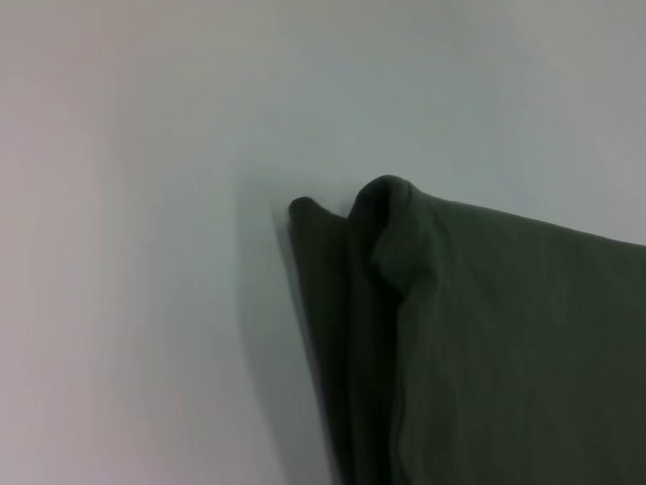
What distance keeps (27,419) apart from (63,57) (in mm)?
129

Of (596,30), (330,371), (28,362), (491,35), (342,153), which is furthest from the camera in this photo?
(596,30)

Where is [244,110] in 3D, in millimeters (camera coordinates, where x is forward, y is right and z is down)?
(263, -30, -58)

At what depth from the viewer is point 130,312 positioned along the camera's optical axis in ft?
0.608

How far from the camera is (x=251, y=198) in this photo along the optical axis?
0.239 meters

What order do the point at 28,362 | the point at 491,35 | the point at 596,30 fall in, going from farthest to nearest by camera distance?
1. the point at 596,30
2. the point at 491,35
3. the point at 28,362

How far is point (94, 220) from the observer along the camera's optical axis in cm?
19.4

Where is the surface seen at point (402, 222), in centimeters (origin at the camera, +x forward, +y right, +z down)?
(22.1, 3.1, -0.8)

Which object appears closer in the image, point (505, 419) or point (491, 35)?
point (505, 419)

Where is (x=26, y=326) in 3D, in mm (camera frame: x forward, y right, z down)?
(167, -78, 22)

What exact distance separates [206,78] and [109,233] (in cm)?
9.6

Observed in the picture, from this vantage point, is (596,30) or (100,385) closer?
(100,385)

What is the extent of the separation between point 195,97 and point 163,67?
17 millimetres

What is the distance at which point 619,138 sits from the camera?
0.539m

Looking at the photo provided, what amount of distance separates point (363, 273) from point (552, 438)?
0.107 m

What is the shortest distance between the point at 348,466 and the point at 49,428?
9.5 centimetres

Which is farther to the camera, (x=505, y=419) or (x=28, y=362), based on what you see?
(x=505, y=419)

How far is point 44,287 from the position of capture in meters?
0.175

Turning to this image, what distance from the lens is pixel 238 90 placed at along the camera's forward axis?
26.8cm

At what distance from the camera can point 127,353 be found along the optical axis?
0.179 metres

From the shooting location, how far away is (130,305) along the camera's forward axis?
187 mm

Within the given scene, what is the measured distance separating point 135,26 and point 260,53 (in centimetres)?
6.2

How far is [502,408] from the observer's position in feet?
0.784
